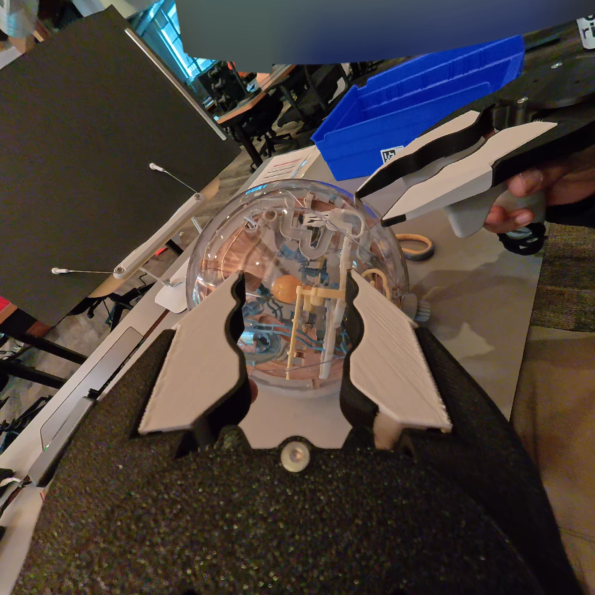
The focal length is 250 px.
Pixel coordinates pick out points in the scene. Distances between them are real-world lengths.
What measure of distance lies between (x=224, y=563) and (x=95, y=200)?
21.28 inches

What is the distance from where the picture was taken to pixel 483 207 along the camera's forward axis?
0.583 ft

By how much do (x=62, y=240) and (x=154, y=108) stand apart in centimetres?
27.9

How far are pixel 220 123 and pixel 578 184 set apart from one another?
2673 millimetres

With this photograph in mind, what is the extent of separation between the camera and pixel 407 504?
0.045 m

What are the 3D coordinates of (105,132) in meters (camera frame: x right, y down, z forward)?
(-0.322, -0.277, 0.419)

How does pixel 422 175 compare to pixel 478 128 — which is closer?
pixel 478 128

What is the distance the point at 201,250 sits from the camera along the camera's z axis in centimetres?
18.6

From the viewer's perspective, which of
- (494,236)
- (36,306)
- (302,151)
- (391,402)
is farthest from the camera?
(302,151)

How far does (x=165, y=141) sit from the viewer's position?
455 millimetres

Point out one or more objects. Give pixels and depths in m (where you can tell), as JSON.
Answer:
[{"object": "clear maze ball", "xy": [293, 285]}, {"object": "grey table", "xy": [476, 322], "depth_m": 0.249}]

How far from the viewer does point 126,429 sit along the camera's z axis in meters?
0.060

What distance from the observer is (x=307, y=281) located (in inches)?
6.54

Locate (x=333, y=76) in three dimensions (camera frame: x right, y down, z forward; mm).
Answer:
(297, -1804, 2039)

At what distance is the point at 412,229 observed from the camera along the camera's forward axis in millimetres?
362

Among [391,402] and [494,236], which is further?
[494,236]

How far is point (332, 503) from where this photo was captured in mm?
45

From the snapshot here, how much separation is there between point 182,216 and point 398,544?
1.687ft
